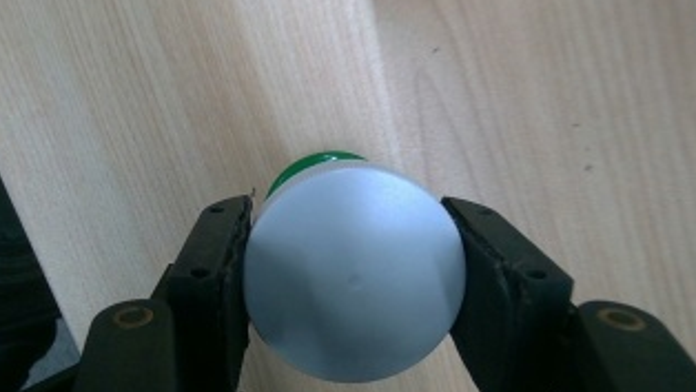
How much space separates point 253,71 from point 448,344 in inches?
4.25

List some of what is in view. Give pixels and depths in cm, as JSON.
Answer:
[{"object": "small round container", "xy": [351, 271], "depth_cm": 8.5}]

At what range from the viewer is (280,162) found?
0.15 meters

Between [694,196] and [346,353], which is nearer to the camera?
[346,353]

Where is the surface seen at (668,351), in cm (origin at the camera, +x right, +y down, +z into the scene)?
(4.1, 2.0, 6.5)

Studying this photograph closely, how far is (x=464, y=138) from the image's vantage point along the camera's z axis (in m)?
0.15

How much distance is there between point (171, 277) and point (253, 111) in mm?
84

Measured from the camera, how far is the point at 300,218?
8.3cm

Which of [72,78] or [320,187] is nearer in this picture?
[320,187]

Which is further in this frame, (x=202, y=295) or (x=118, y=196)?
(x=118, y=196)

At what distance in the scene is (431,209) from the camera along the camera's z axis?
87 mm

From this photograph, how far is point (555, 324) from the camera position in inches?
2.92

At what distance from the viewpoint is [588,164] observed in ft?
0.52

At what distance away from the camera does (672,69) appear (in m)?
0.16

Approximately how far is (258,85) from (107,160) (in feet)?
0.17

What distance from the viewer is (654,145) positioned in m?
0.16

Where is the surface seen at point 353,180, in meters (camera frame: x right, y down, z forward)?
(0.001, -0.003, 0.084)
